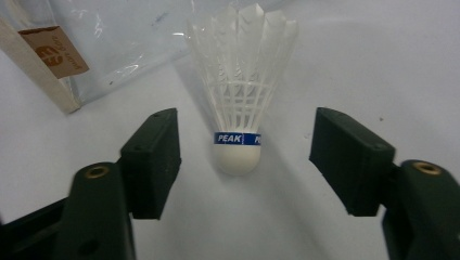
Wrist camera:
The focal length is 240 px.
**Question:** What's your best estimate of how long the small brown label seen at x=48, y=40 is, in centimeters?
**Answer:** 3.0 cm

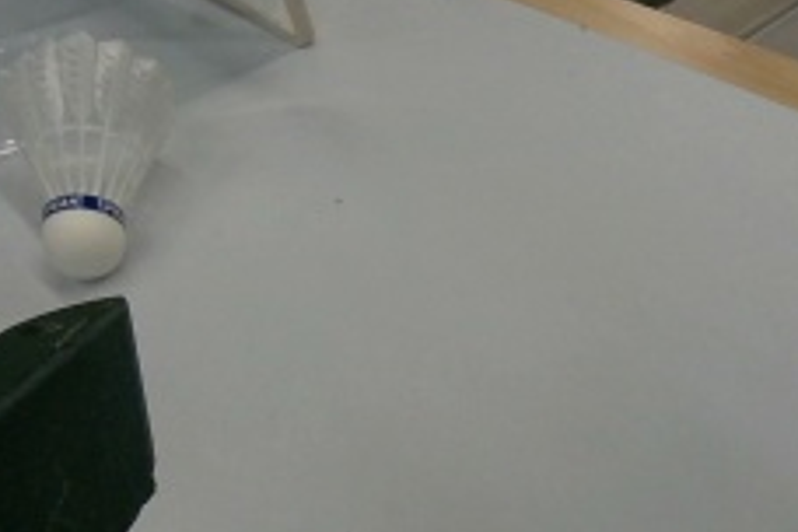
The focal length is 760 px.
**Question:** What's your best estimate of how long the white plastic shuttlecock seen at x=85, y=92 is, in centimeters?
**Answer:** 7.0 cm

